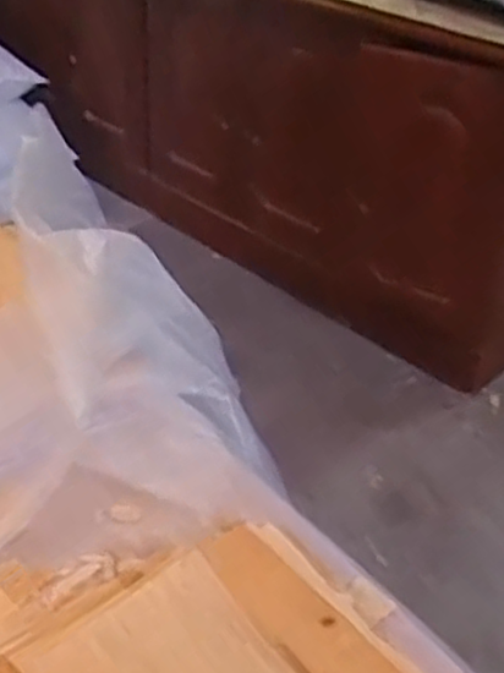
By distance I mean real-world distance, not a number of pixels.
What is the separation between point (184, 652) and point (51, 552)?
0.176 m

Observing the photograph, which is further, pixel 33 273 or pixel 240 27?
pixel 240 27

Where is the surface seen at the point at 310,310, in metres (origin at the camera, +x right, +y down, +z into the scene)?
(0.131, -0.064, 2.062)

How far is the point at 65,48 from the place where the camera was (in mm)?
2233

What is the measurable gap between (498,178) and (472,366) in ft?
1.491

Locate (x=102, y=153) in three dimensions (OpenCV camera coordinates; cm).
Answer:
(-41.2, -50.2, 236.2)

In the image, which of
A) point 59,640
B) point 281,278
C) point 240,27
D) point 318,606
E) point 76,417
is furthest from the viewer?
point 281,278

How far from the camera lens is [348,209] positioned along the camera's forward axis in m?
1.811

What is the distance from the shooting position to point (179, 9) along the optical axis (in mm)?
1854

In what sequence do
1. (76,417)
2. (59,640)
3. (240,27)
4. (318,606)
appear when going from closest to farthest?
(59,640), (318,606), (76,417), (240,27)

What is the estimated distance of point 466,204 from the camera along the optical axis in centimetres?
160.6

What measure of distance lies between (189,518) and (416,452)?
0.856 m

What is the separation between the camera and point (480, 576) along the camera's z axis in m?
1.462

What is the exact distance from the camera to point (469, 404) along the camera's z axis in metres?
1.812

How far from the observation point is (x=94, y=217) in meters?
1.267

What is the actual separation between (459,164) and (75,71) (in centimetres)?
116.1

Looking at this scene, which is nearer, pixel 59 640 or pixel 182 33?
pixel 59 640

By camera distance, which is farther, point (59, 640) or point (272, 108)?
point (272, 108)

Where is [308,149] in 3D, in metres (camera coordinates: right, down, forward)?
(0.114, -0.385, 1.806)

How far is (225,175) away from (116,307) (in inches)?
43.88

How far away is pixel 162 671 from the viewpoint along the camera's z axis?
2.281ft

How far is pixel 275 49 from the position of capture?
67.74 inches

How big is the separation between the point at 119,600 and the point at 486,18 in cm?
113.2
